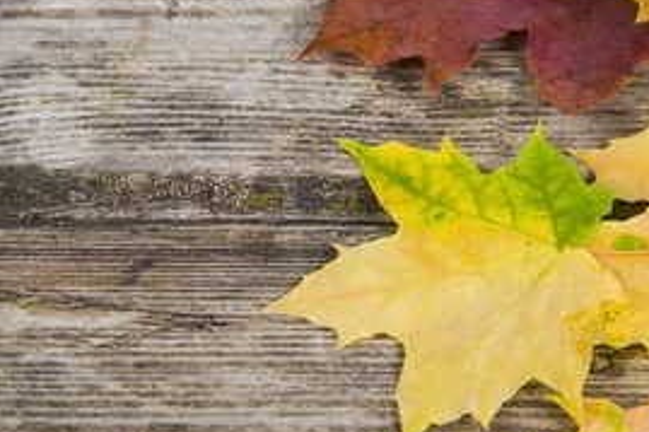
<question>From this photo, how wide is the green and yellow maple leaf at [471, 278] in cm? Return JSON.</question>
<answer>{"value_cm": 8.8}</answer>
<question>How far does the camera sit from the green and yellow maple leaf at [471, 278] in cm? Return JSON.</question>
<answer>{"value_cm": 52.0}</answer>
